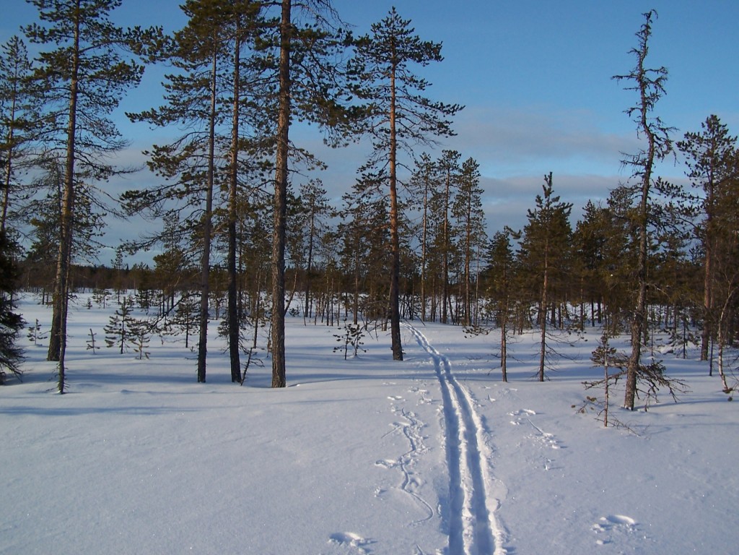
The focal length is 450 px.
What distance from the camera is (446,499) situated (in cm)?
530

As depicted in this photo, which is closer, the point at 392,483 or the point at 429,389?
the point at 392,483

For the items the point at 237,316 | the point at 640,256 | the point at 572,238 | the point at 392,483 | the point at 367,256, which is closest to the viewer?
the point at 392,483

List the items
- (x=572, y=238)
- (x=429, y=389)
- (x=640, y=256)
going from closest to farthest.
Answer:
(x=640, y=256) < (x=429, y=389) < (x=572, y=238)

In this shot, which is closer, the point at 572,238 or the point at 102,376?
the point at 102,376

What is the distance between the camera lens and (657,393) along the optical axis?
1267cm

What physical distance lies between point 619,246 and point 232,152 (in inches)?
435

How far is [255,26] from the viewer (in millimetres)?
10977

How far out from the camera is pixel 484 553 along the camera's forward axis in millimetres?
4266

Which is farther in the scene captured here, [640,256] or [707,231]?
[707,231]

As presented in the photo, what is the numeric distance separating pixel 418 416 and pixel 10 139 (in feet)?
52.3

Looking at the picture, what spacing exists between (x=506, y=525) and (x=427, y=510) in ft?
2.71

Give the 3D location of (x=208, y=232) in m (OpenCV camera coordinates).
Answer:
(-4.99, -1.40, 14.05)

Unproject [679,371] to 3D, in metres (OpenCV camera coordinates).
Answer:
(12.22, 3.68, 17.89)

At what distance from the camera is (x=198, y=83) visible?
13.3m

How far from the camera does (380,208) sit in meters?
18.5

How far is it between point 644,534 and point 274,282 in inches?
365

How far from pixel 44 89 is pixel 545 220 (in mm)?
16898

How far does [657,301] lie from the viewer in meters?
11.1

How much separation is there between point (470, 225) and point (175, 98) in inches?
1203

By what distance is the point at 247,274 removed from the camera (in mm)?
34531

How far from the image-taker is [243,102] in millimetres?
13516

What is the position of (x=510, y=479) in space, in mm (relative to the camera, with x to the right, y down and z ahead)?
(1878, 2685, 6043)
